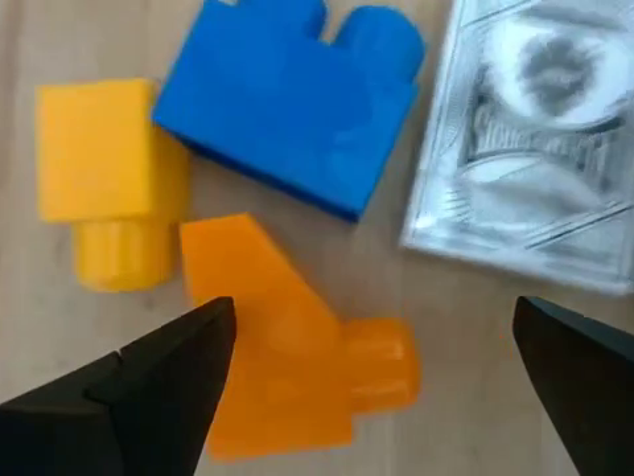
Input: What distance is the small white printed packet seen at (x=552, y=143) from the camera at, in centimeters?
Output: The small white printed packet seen at (x=552, y=143) sits about 12.2 centimeters away.
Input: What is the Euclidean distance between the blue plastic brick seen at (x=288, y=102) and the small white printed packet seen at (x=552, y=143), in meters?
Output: Estimated: 0.076 meters.
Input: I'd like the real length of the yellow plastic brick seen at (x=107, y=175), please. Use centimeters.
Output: Estimated 5.9 centimeters.
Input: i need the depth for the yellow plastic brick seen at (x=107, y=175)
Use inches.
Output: Depth: 4.6 inches.
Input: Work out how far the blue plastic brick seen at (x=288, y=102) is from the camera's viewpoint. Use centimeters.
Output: About 11.4 centimeters.
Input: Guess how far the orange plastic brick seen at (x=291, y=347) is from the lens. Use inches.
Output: It's roughly 4.3 inches from the lens.
